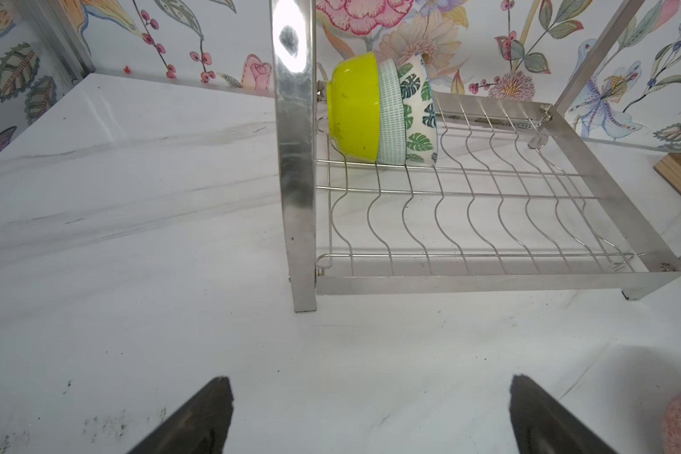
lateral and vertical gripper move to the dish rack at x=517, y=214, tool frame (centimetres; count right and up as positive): [20, -7]
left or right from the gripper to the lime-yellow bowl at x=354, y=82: left
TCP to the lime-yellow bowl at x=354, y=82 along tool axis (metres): 0.26
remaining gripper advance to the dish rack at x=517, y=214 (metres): 0.30
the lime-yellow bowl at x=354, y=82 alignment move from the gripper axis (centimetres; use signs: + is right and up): [-1, 8]
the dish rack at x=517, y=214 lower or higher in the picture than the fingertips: higher
